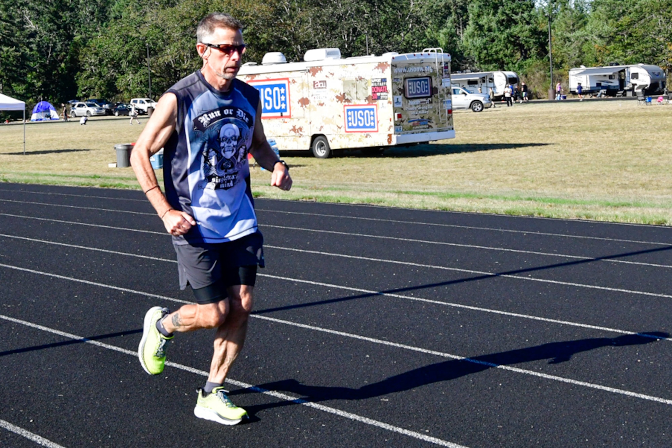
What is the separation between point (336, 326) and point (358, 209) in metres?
7.54

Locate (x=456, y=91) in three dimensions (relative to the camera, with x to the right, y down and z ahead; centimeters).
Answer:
(790, -868, 5778)

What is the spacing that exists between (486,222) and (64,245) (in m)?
5.77

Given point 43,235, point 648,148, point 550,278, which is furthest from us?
point 648,148

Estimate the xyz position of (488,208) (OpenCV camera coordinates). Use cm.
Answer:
(241, -25, 1399)

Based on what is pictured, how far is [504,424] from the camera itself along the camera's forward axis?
471 centimetres

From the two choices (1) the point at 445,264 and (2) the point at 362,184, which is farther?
(2) the point at 362,184

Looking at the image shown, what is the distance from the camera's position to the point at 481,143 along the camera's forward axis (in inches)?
1141

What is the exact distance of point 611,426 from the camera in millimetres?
4652

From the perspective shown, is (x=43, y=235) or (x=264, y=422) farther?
(x=43, y=235)

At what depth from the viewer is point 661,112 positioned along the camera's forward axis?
40594 mm

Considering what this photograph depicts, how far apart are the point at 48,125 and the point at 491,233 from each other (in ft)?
204

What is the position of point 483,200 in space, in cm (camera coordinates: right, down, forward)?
(251, -41, 1502)

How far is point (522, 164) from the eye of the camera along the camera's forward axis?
71.3 feet

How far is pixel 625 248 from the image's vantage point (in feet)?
33.7

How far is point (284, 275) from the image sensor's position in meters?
9.05

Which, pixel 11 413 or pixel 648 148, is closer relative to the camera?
pixel 11 413

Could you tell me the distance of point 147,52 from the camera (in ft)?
255

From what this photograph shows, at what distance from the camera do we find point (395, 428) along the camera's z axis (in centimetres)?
466

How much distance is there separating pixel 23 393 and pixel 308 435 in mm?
1950

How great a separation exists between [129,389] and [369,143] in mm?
19805

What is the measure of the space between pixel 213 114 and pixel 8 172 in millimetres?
22370

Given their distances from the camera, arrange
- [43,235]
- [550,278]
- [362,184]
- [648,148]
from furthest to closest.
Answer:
[648,148] → [362,184] → [43,235] → [550,278]
